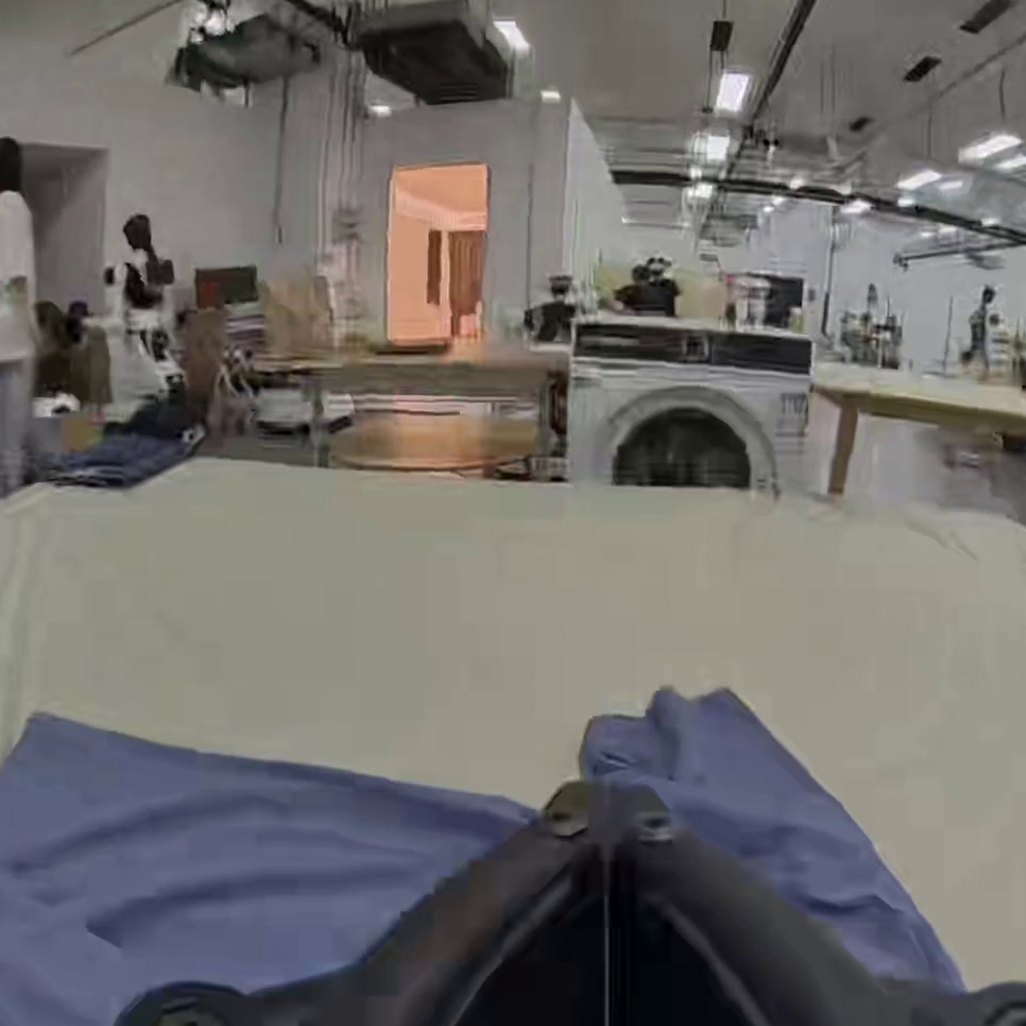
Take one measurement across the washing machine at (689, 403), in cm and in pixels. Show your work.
Real size ≈ 57.1 cm
Edges: (570, 396), (807, 410)
Apparent size = √((807 − 570)² + (410 − 396)²) = 237 px
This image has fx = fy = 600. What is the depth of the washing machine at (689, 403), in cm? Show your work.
Distance = focal length × real size / apparent size = 600 × 57.1 / 237 = 144.6 cm
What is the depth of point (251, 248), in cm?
496.2
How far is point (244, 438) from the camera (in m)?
3.574
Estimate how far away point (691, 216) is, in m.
7.230
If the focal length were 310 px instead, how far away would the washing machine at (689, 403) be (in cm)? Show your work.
Distance = focal length × real size / apparent size = 310 × 57.1 / 237 = 74.7 cm
